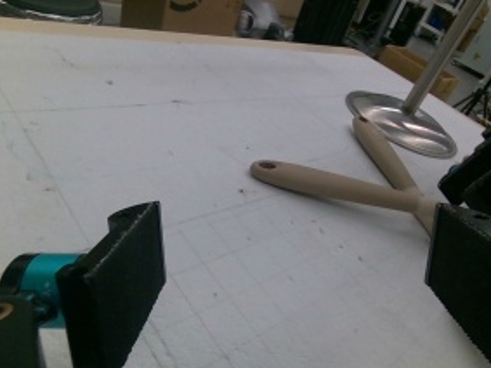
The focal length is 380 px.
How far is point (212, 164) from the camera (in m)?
0.270
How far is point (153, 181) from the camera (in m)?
0.236
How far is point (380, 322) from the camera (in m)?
0.208
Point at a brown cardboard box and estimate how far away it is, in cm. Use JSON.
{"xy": [191, 21], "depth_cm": 175.8}
